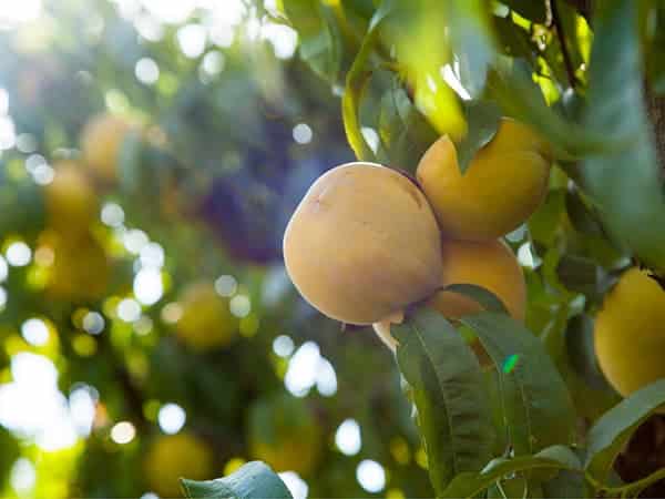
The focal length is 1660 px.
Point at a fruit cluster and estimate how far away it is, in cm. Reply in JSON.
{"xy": [417, 231], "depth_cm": 73.5}
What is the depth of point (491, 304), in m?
0.716
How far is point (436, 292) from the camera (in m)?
0.749
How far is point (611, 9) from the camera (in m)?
0.536
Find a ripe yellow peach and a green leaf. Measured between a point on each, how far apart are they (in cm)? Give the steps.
Ripe yellow peach: at (362, 244), depth ≈ 72.5 cm
Green leaf: at (444, 395), depth ≈ 67.8 cm
Offset in the image plane ≈ 7.0 cm
Depth offset = 72.5 - 67.8 = 4.7 cm
Straight-line distance = √(offset in the image plane² + depth offset²) = √(7.0² + 4.7²) = 8.4 cm
